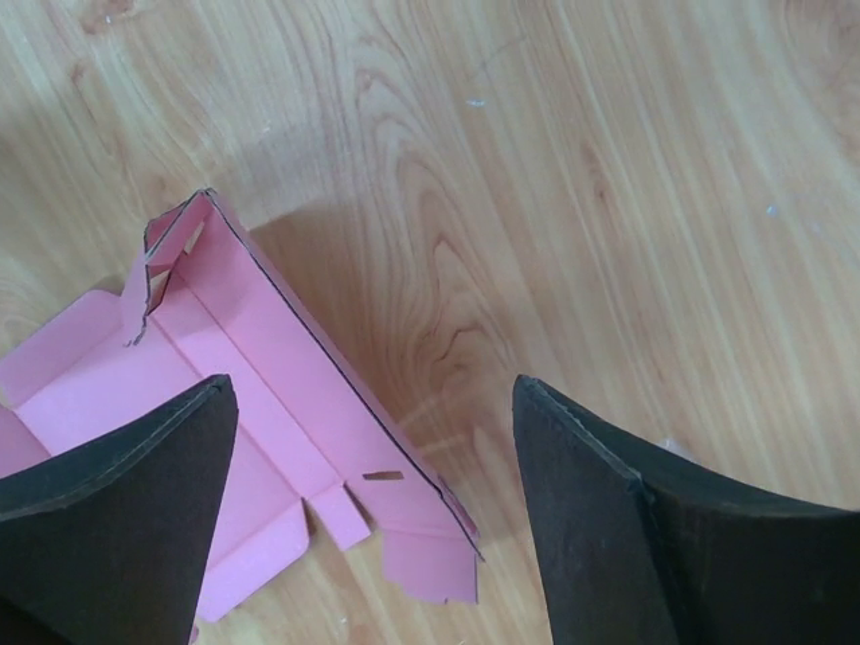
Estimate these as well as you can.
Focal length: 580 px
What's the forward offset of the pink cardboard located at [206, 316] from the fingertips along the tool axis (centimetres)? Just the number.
8.8

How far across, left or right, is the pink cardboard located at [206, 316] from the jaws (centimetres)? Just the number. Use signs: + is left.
+7.1

